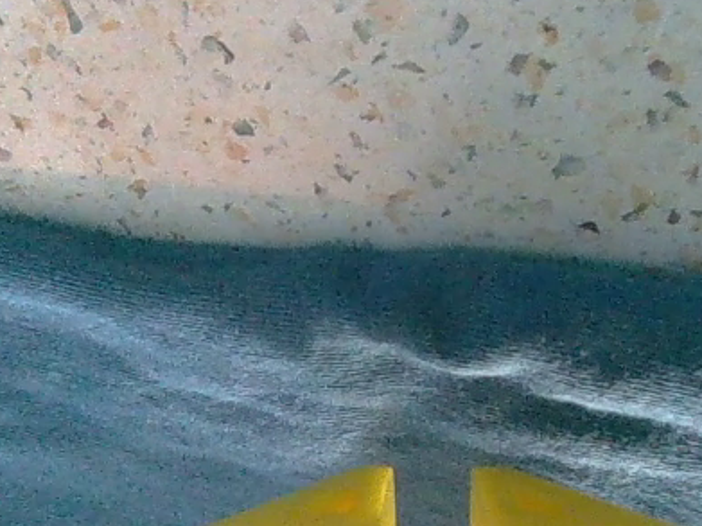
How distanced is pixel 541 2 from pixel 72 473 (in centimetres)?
10.4

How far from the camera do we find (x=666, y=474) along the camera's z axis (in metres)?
0.088

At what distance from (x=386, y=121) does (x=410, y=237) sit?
0.016 m

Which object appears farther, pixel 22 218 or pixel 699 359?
pixel 22 218

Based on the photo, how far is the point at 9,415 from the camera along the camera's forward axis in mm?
119

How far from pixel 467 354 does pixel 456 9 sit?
0.040 m

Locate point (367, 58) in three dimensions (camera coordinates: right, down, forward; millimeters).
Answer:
(2, -24, 83)

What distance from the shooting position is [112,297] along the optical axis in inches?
3.95

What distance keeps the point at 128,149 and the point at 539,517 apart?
0.238 feet

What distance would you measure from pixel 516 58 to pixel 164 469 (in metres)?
0.083

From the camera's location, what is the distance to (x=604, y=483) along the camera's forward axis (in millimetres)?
92

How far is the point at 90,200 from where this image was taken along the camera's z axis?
0.108m

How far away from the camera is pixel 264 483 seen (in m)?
0.111

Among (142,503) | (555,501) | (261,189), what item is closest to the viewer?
(555,501)

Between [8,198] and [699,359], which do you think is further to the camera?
[8,198]

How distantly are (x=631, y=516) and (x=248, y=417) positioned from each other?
54 millimetres

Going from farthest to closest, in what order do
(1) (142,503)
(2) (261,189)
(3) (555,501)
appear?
1. (1) (142,503)
2. (2) (261,189)
3. (3) (555,501)

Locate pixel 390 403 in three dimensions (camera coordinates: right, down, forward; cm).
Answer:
(0.6, 1.9, 9.6)

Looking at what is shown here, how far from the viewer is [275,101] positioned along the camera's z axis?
90mm

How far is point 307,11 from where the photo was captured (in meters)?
0.083

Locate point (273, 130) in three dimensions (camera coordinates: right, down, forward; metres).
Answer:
(-0.010, -0.017, 0.092)

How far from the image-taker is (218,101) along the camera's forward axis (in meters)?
0.093

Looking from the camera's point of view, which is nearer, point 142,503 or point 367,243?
point 367,243
